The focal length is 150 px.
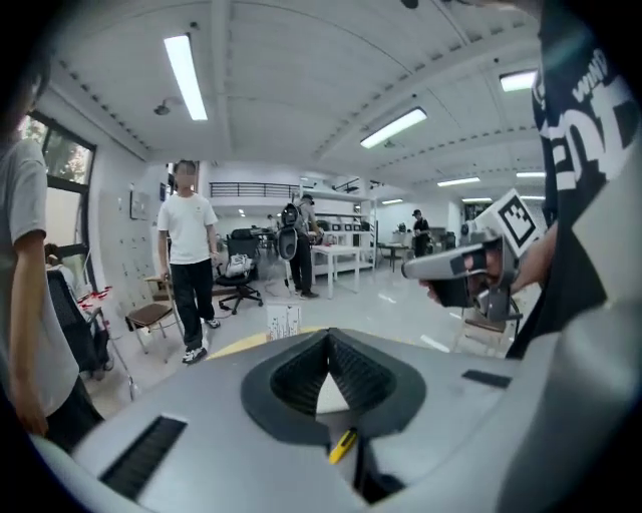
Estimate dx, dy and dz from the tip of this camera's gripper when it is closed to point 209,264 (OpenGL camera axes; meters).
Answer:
(-1.182, -0.026, -1.234)

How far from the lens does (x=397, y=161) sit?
3.405m

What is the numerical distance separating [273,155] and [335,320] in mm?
3607

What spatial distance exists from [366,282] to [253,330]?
7.824 feet

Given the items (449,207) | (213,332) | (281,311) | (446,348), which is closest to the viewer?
(281,311)

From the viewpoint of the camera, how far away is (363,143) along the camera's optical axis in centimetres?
218.9

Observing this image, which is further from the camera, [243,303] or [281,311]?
[243,303]

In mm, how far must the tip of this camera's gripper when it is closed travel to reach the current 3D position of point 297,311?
317

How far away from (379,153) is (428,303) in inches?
134.12

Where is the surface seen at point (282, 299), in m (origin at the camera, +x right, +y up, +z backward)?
(-0.657, -0.687, -2.332)

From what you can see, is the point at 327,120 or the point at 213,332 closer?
the point at 213,332

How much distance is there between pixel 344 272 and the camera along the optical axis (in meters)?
3.909

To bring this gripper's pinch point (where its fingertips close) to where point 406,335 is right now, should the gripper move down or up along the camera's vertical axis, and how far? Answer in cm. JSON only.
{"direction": "down", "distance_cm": 86.5}

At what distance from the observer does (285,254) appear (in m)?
2.213

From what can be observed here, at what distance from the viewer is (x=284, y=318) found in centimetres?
39.1

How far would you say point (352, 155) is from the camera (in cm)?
333.6

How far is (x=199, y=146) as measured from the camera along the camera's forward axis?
2.178 meters

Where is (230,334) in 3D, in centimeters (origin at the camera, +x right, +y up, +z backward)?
(-103.5, -86.8, -142.3)

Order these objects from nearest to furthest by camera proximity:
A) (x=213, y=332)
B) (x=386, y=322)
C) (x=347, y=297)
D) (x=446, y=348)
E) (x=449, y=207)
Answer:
1. (x=446, y=348)
2. (x=213, y=332)
3. (x=386, y=322)
4. (x=347, y=297)
5. (x=449, y=207)

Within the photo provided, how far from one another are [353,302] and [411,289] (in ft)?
4.356

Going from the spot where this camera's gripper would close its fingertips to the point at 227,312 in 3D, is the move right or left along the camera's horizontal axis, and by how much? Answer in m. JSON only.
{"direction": "left", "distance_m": 1.348}

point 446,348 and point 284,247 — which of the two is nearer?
point 446,348

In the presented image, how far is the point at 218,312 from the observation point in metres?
1.811

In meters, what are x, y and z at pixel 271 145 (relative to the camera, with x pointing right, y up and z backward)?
(-1.132, 2.411, -2.774)

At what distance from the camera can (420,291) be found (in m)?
2.623

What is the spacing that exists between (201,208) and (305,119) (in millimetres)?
2203

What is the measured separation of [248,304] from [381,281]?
8.741 ft
